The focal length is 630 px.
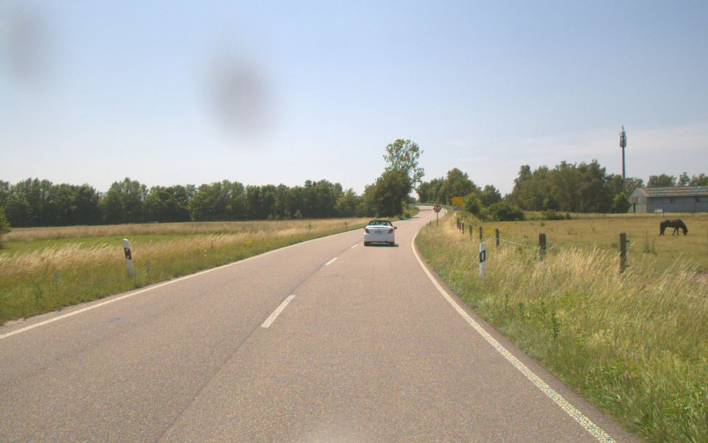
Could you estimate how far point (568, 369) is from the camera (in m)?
6.60

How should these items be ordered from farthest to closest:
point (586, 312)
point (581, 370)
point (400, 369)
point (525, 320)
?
point (586, 312)
point (525, 320)
point (400, 369)
point (581, 370)

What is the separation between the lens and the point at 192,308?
35.8 feet

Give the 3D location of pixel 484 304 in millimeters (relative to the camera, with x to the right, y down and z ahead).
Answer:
(2251, 1375, 10918)

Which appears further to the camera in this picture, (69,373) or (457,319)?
(457,319)

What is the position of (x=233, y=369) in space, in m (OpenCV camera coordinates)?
(-1.24, 1.44, 6.48)

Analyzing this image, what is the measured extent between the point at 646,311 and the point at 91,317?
8.33 m

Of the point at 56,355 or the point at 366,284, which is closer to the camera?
the point at 56,355

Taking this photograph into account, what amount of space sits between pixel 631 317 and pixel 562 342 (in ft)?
4.44

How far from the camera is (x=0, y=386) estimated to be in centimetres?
582

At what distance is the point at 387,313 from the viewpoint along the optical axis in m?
10.5

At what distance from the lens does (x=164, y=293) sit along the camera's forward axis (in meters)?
13.0

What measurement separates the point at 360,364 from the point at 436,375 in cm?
85

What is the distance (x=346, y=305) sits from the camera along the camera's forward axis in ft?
37.7

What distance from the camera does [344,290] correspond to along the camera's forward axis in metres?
13.8

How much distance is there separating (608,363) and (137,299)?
29.6 ft

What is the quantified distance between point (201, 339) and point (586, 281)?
290 inches

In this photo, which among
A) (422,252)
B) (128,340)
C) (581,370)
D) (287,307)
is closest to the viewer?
(581,370)

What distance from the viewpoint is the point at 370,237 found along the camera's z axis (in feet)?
112

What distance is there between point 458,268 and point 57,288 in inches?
370

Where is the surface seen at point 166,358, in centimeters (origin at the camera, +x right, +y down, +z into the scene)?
(-208, 144, 701)

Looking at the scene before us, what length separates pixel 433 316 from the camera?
10202mm

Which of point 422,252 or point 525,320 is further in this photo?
point 422,252
